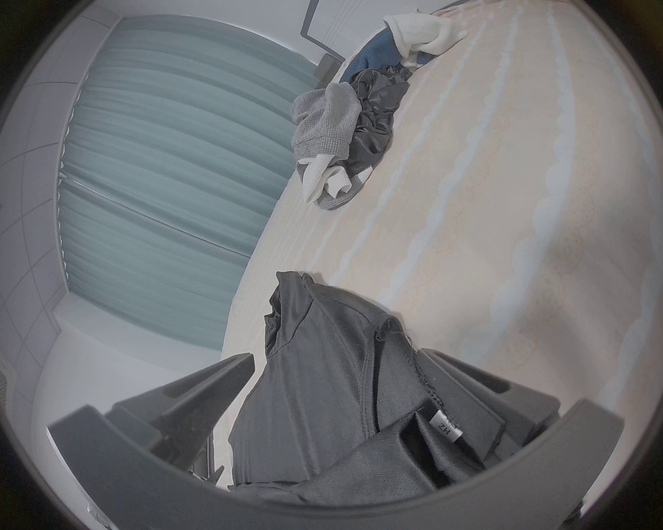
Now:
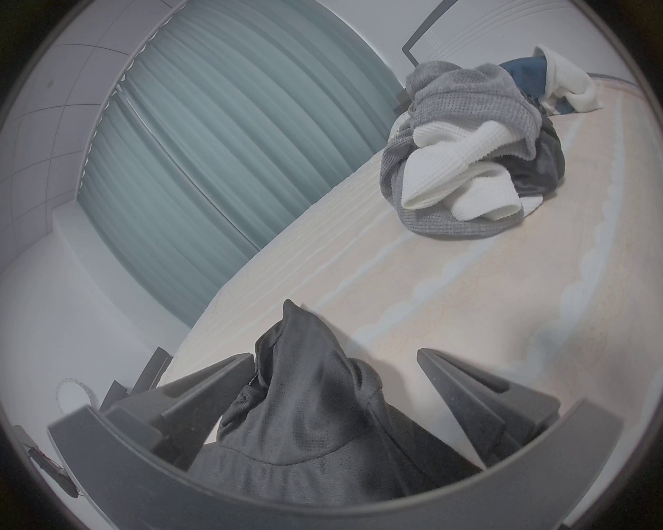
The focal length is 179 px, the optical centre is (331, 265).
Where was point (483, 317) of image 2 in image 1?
[342, 239]
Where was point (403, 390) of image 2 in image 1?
[322, 279]
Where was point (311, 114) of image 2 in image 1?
[243, 122]
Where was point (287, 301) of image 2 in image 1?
[277, 272]
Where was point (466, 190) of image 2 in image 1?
[328, 184]
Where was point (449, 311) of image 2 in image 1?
[333, 243]
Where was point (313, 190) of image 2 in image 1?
[273, 187]
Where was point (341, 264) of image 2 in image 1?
[299, 241]
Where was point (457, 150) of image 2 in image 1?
[313, 172]
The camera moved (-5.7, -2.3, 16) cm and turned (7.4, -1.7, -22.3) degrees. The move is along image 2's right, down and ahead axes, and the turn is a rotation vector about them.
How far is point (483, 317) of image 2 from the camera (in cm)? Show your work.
Match in image 1: (342, 239)
Lens distortion: too large to triangulate
Estimated depth ≈ 7.8 cm
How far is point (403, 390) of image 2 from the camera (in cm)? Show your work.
Match in image 1: (322, 279)
Lens distortion: too large to triangulate
Estimated depth ≈ 8.1 cm
